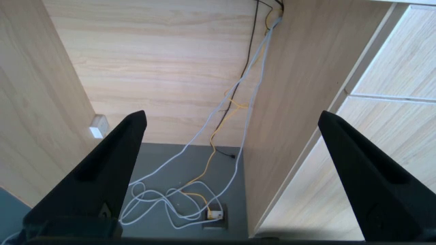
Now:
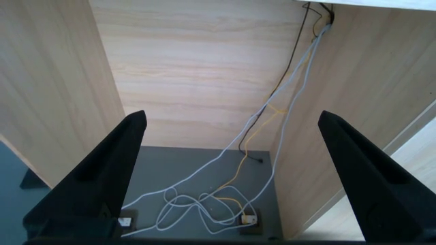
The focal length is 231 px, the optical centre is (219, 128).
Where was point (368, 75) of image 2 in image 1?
[303, 67]
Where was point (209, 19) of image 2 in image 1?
[162, 12]
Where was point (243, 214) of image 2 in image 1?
[208, 209]
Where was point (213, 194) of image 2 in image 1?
[181, 190]
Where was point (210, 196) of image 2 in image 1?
[178, 191]
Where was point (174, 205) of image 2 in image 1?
[140, 199]
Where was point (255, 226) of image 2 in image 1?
[221, 222]
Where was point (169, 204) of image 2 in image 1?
[136, 199]
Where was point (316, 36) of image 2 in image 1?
[268, 29]
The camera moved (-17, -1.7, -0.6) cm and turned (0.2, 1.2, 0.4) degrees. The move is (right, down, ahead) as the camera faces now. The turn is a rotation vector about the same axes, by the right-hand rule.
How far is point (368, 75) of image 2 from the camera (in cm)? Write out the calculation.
In image 1: (303, 67)
Lens distortion: small
Corrected for the turn = (303, 67) rotated by (-0.2, -1.2, -0.4) degrees = (297, 68)
Disparity in x = 297 - 368 = -71 px
Pixels from centre = 297 - 219 = 78 px
Depth = (focal length * move right - pixels from centre * move ahead) / disparity = (231 * (-17) - 78 * (-0.6)) / (-71) = (-3927 - (-46.8)) / (-71) = -3880.2 / (-71) = 54.7 cm
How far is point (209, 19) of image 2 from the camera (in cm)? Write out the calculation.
In image 1: (162, 12)
Lens distortion: small
Corrected for the turn = (162, 12) rotated by (-0.2, -1.2, -0.4) degrees = (156, 13)
Disparity in x = 156 - 209 = -53 px
Pixels from centre = 156 - 219 = -63 px
Depth = (focal length * move right - pixels from centre * move ahead) / disparity = (231 * (-17) - (-63) * (-0.6)) / (-53) = (-3927 - 37.8) / (-53) = -3964.8 / (-53) = 74.8 cm
